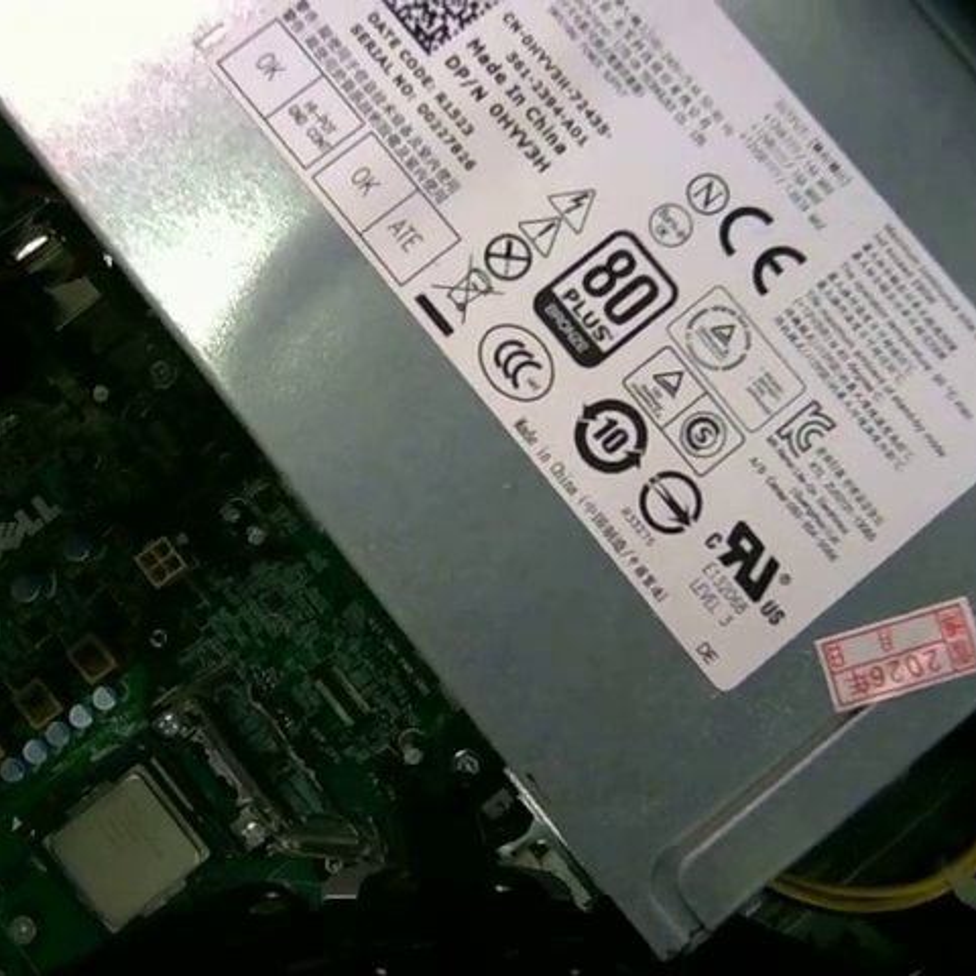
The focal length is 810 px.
For a two-finger grasp, how wide is the chip located at (129, 852)? Reply in plain English.
The chip located at (129, 852) measures 33mm across.
What's the camera's distance to the chip located at (129, 852)? Reply in plain English.
The camera is separated from the chip located at (129, 852) by 206mm.
